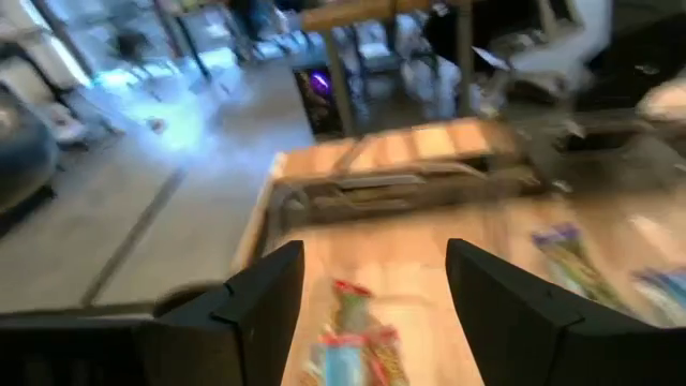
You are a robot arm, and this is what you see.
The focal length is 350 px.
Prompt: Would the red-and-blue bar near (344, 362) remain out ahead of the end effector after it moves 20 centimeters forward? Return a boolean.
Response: False

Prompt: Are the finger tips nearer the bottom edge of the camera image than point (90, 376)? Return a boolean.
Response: False.

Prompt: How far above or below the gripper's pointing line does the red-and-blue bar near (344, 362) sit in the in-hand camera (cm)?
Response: Down by 13.8 centimeters.

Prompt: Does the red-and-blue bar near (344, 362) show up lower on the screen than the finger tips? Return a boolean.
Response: True.

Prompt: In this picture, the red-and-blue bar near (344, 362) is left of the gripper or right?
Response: Left.

